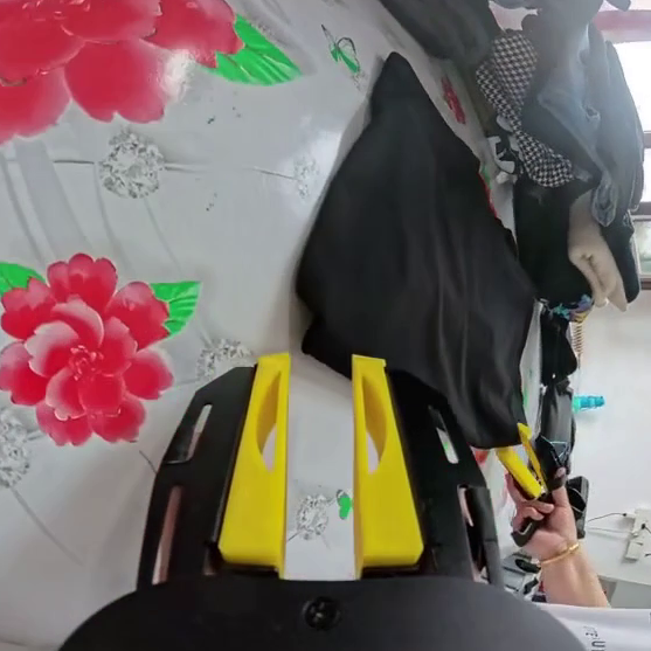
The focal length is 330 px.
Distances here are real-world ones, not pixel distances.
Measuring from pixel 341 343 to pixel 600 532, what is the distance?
239.9cm

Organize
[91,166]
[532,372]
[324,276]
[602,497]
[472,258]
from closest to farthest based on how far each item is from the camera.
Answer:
1. [91,166]
2. [324,276]
3. [472,258]
4. [532,372]
5. [602,497]

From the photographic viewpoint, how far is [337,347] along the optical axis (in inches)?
8.75

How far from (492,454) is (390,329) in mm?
421

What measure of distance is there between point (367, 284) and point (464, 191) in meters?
0.25

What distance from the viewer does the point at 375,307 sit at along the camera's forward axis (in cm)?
24.9

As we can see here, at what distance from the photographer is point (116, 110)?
0.430 feet

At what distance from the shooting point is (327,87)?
0.795 ft

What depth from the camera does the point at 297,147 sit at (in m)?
0.22

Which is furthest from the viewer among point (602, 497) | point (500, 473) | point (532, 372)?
point (602, 497)

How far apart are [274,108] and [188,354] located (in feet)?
0.58

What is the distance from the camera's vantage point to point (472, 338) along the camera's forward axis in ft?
1.36

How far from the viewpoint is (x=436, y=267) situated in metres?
0.33

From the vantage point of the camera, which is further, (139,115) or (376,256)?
(376,256)

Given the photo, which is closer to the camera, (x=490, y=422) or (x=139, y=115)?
(x=139, y=115)

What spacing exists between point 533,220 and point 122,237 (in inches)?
31.72

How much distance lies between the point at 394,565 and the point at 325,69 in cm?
33.1

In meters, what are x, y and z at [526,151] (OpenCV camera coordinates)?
(0.383, -0.345, 0.519)

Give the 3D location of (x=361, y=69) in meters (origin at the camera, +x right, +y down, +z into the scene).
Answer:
(0.035, -0.261, 0.279)

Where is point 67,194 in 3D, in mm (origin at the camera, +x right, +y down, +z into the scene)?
(-120, -64, 119)

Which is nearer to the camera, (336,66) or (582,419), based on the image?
(336,66)

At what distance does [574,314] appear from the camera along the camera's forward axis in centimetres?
72.8

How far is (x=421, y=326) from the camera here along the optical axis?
30.1 centimetres
